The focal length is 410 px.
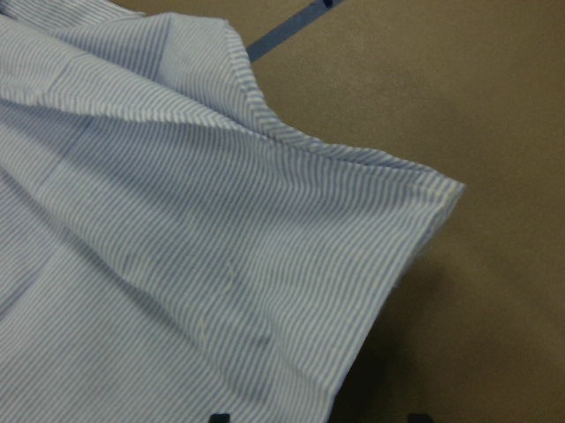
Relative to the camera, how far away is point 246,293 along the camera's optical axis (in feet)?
0.543

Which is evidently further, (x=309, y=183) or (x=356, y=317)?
(x=309, y=183)

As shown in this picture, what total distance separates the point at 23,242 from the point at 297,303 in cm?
14.9

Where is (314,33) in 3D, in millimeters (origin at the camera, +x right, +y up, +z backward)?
(16, 90, -207)

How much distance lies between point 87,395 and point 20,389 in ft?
0.108

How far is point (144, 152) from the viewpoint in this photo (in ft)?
0.637

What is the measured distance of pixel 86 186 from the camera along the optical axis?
0.188 meters

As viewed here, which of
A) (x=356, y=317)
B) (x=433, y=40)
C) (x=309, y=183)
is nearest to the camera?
(x=356, y=317)

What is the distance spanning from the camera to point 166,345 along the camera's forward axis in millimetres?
172

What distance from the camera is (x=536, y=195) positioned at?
16.3 centimetres

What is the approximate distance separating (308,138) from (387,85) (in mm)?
70

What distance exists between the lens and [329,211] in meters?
0.157

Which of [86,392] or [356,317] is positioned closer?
[356,317]

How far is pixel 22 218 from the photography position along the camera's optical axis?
210 millimetres

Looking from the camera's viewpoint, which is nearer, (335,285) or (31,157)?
(335,285)

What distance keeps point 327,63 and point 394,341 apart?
0.435 feet

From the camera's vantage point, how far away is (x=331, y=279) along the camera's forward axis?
0.475ft

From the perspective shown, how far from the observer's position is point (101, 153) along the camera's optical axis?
0.640ft

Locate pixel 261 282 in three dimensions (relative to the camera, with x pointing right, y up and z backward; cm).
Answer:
(-0.9, -2.9, -16.3)

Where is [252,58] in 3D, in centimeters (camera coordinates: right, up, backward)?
(-1.6, 7.9, -21.2)

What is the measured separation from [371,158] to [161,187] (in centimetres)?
9.7

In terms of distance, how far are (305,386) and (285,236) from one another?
0.183ft

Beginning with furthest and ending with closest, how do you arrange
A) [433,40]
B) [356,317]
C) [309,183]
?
1. [433,40]
2. [309,183]
3. [356,317]
